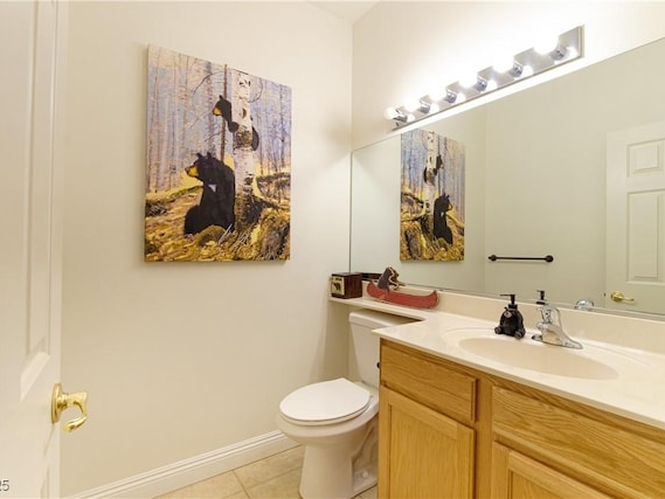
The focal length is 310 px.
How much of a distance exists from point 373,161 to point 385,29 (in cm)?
80

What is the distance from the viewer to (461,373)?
0.98 m

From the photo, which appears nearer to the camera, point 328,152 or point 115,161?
point 115,161

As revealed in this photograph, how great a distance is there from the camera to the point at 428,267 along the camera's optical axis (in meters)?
1.77

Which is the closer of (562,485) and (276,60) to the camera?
(562,485)

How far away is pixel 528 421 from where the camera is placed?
0.83 metres

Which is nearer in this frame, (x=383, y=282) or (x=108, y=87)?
(x=108, y=87)

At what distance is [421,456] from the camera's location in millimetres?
1098

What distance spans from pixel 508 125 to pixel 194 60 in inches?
60.1

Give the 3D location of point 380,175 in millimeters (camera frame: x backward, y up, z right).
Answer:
(-2046, 476, 304)

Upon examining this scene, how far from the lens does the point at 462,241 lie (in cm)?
162

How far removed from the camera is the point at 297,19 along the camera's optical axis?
6.31 feet

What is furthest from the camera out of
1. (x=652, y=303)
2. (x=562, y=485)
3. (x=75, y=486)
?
(x=75, y=486)

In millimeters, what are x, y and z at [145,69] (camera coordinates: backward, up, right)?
(-1424, 843, -878)

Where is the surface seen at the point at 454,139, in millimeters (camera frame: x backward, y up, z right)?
(-1660, 570, 625)

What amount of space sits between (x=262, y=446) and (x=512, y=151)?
198 centimetres

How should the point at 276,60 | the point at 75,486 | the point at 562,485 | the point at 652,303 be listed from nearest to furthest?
the point at 562,485 → the point at 652,303 → the point at 75,486 → the point at 276,60

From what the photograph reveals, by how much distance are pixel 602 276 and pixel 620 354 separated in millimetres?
288

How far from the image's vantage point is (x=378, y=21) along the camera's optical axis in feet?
6.62

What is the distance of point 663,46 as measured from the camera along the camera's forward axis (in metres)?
1.04

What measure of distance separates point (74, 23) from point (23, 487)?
1.67m

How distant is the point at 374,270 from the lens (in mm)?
2076

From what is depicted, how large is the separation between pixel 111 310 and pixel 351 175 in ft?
5.26
